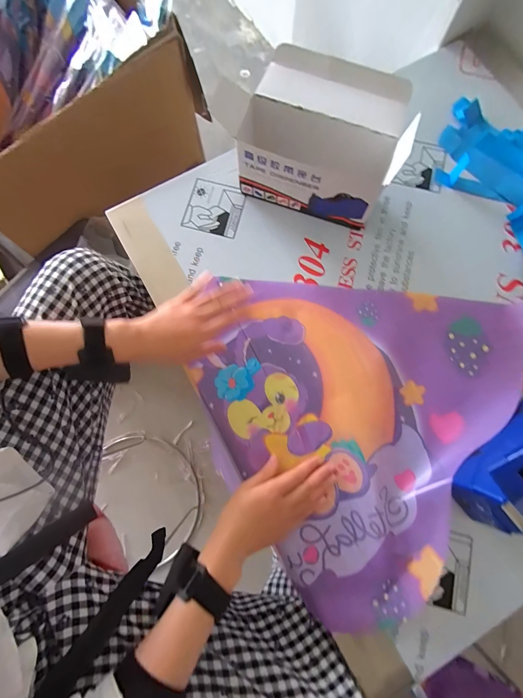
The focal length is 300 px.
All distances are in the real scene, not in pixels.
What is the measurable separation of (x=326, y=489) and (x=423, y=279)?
0.355 m

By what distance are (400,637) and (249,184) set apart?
0.664 m

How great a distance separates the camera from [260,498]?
14.32 inches

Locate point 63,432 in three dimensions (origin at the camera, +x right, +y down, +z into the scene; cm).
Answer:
(-25.1, 10.6, 37.4)

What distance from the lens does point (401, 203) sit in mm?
496

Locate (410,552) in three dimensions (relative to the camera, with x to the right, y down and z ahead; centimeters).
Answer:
(19.4, 26.5, 38.4)

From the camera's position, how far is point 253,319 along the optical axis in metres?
0.448

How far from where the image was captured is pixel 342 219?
1.540 ft

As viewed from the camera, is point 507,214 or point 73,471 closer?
point 73,471

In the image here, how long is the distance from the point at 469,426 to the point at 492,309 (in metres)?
0.186

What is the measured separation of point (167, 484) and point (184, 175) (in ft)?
2.544

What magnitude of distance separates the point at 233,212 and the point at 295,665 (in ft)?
2.104

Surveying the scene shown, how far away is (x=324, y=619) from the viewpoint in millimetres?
374

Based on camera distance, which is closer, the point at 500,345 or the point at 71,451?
the point at 71,451

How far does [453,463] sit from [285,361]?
0.263 metres

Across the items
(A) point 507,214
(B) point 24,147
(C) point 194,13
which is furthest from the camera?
(C) point 194,13

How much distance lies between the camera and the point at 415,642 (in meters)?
0.372

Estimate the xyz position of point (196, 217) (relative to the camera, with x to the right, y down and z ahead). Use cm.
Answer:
(-10.7, -21.7, 48.9)

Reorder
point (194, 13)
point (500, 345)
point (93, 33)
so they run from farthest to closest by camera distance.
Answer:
1. point (194, 13)
2. point (93, 33)
3. point (500, 345)

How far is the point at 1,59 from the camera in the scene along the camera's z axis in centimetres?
74.7

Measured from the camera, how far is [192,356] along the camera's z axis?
1.346 feet

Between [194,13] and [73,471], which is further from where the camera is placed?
[194,13]

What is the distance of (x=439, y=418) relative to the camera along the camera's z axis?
0.427 m
